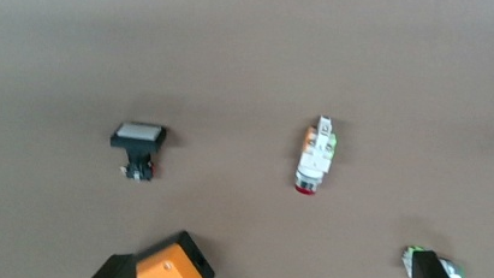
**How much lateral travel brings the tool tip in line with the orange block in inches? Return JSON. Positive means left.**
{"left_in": 5.0}

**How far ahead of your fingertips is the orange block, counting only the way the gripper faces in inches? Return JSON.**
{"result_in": 12.0}

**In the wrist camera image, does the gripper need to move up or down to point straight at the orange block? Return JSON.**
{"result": "down"}

